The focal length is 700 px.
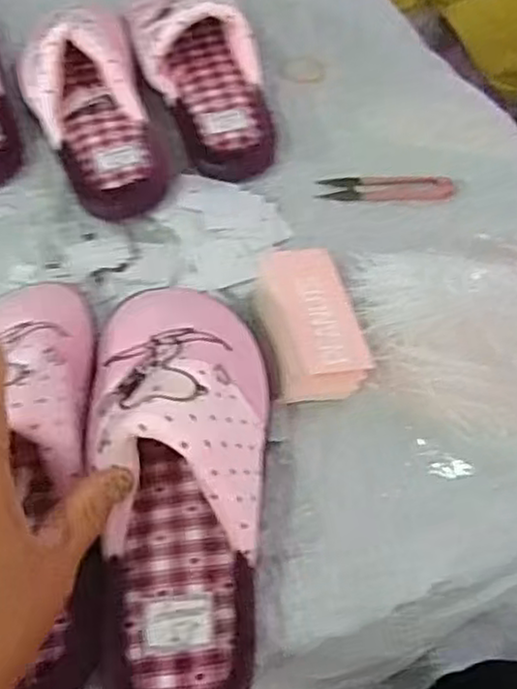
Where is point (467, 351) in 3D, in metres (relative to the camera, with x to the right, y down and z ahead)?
(0.129, 0.004, 0.435)

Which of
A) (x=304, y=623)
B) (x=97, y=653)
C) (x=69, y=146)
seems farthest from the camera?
(x=69, y=146)

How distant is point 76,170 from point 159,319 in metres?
0.17

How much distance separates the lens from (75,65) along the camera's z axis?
582 millimetres

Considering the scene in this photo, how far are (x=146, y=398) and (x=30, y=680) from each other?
5.58 inches

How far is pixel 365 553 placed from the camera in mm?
394

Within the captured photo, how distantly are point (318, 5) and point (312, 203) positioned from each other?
253 mm

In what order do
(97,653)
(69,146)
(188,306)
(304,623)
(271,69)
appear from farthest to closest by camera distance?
(271,69), (69,146), (188,306), (304,623), (97,653)

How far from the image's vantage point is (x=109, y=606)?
1.132ft

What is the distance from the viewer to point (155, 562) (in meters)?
0.36

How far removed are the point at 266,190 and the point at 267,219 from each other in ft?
0.10

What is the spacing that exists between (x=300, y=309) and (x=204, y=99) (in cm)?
22.3

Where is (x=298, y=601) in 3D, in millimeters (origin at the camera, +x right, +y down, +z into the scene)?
(21, 138, 377)

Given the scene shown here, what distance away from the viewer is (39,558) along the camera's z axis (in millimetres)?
296

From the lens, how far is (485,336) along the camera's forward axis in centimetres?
43.2

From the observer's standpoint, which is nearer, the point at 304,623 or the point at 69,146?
the point at 304,623

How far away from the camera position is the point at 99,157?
52.1 centimetres

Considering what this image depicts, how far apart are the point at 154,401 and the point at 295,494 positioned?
0.372ft

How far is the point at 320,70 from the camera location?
61.9 cm

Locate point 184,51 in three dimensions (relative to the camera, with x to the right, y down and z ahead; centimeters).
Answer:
(-6.3, -24.9, 59.7)

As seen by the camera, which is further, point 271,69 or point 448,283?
point 271,69

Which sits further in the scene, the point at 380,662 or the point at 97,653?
the point at 380,662

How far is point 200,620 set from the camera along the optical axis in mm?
347
